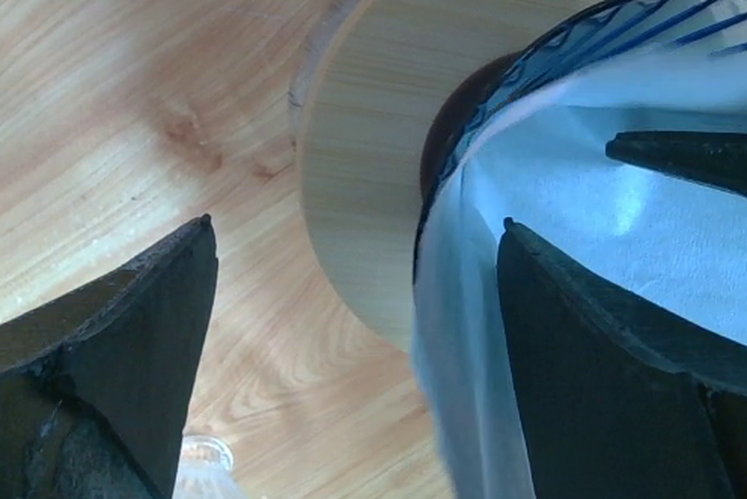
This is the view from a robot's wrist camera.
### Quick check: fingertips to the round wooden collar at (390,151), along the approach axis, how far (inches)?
approximately 0.8 inches

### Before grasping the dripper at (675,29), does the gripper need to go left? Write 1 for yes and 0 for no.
0

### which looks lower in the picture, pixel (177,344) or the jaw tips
pixel (177,344)

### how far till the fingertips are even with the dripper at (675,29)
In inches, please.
approximately 0.4 inches

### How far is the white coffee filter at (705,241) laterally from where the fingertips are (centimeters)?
right by 7.5 centimeters

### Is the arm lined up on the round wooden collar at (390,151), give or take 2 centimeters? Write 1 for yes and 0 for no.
1

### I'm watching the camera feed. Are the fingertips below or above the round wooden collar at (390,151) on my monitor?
below

